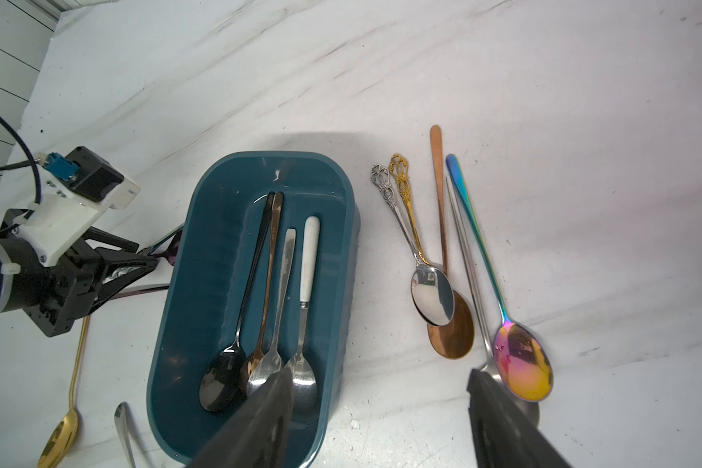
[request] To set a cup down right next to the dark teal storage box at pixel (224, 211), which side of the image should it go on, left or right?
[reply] Left.
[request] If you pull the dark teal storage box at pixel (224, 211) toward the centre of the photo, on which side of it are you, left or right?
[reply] Right.
